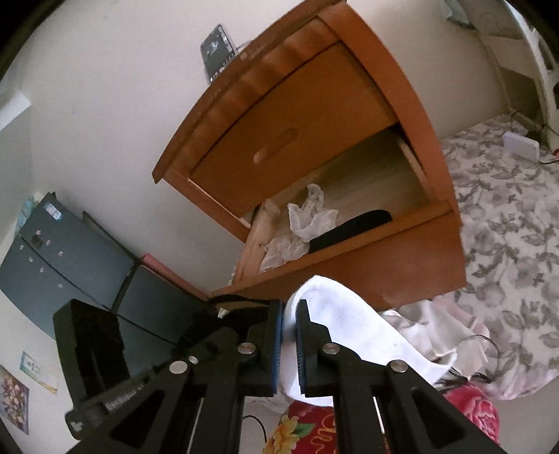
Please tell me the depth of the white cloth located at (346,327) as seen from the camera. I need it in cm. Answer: 12.8 centimetres
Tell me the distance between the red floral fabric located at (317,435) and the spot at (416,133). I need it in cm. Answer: 44.3 centimetres
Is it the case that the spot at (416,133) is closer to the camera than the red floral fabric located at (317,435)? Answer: No
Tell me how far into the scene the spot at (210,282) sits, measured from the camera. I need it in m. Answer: 1.612 metres
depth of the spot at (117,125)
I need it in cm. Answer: 72.2 centimetres
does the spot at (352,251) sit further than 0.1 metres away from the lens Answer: Yes
